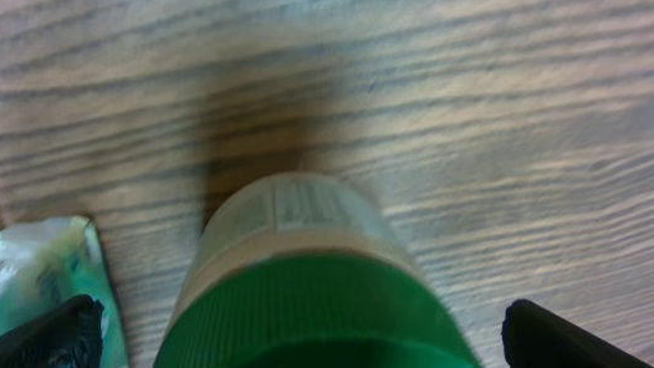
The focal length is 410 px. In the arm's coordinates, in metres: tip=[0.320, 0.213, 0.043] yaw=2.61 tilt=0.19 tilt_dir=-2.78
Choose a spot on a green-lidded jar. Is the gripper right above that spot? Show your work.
Green-lidded jar: at (310, 317)
Where the gripper would land: (294, 232)
Error right in the image ≈ -0.003 m
Error up in the image ≈ 0.017 m, ignoring height (the point only appears below the landing spot because of the viewpoint)
Image right, in the arm's axes = (cos(yaw), sin(yaw)) = (cos(2.61), sin(2.61)) = (-0.862, 0.507)
Image up, in the arm's axes = (-sin(yaw), cos(yaw)) = (-0.507, -0.862)
Move = error right · image right + error up · image up = -0.003 · (-0.862, 0.507) + 0.017 · (-0.507, -0.862) = (-0.006, -0.016) m
Target = tip + move = (0.320, 0.213) + (-0.006, -0.016) = (0.314, 0.197) m
Distance to move = √((-0.006)² + (-0.016)²) = 0.017 m
Lined up (within 0.02 m)? 0.017 < 0.02, so yes
